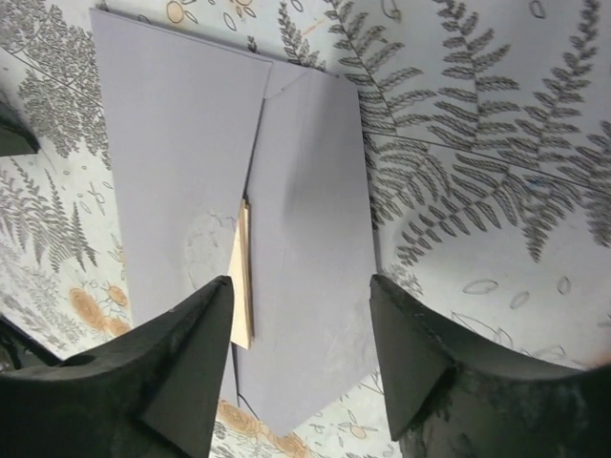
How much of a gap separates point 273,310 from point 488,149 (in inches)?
5.11

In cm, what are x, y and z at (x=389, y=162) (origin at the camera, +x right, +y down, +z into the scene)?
(2.9, -2.3, 14.6)

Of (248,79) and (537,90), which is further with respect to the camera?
(248,79)

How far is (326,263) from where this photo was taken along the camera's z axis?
0.593 ft

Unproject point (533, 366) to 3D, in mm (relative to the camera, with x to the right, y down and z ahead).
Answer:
(37, 23, 67)

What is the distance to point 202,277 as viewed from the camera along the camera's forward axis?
8.99 inches

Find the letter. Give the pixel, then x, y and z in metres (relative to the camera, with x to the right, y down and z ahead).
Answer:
[242, 277], at (-0.032, 0.024, 0.208)

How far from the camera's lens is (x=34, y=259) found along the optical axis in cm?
33.1

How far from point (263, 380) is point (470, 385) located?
8.00 inches

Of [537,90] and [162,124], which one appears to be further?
[162,124]

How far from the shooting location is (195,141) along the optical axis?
187 mm

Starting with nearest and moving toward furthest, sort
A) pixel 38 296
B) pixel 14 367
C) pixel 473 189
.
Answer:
1. pixel 473 189
2. pixel 38 296
3. pixel 14 367

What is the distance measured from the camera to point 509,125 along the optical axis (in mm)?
122

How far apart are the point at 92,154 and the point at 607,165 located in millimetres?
234

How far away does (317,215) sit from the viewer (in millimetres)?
171

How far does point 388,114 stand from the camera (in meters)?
0.138

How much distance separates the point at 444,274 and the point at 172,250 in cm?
14.8

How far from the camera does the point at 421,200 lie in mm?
146
